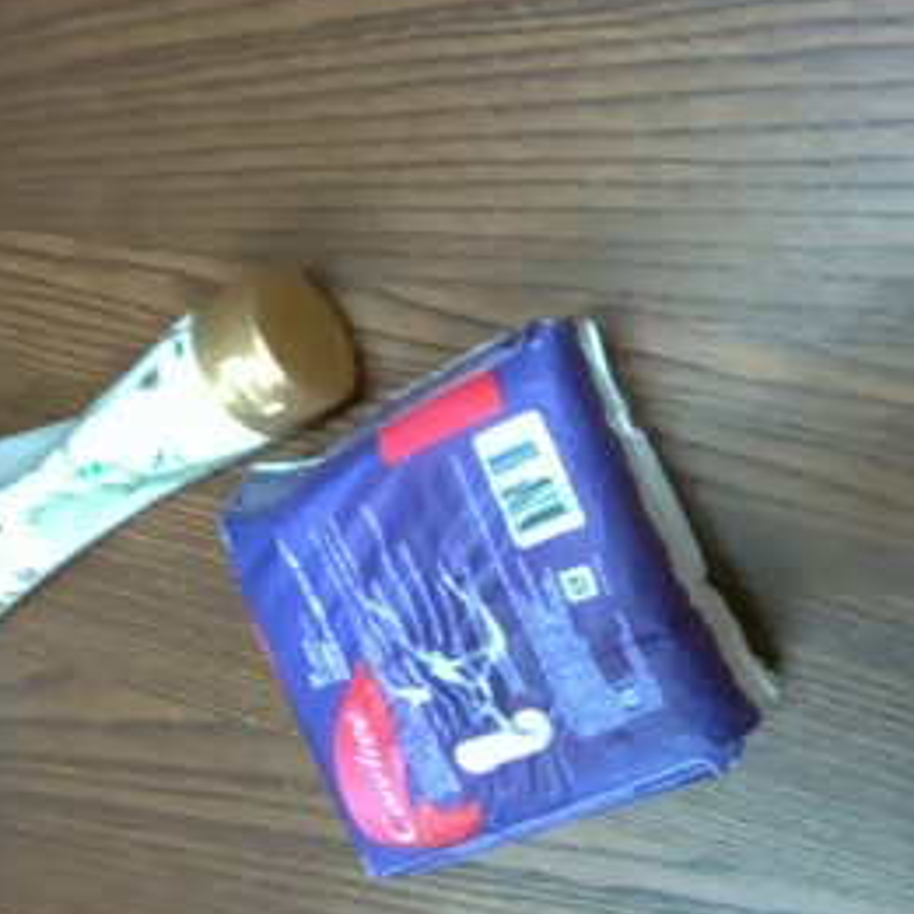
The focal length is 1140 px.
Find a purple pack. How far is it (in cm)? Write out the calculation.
Location: (523, 677)
Edges: (386, 407), (588, 811)
Apparent span = sqrt((588 - 386)^2 + (811 - 407)^2) = 452 px
True span ≈ 12.4 cm
Distance from the camera = focal length * true span / apparent span = 1140 * 12.4 / 452 = 31.3 cm
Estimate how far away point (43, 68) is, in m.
0.401
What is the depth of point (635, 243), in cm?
33.4
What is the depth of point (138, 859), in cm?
44.9
